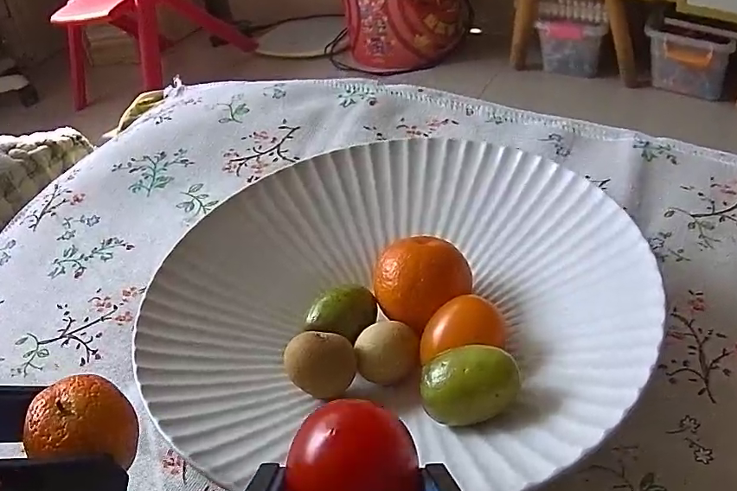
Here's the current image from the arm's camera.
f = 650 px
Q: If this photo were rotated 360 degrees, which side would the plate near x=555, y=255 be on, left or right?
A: right
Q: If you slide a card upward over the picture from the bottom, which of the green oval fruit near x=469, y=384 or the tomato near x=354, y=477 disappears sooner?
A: the tomato
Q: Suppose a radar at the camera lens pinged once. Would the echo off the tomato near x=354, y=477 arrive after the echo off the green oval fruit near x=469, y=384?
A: no
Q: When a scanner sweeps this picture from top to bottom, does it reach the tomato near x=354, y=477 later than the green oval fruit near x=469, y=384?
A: yes
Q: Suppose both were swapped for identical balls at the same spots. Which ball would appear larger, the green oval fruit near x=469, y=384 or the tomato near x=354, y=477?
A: the tomato
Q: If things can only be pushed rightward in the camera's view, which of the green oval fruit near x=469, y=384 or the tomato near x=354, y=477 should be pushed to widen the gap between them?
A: the green oval fruit
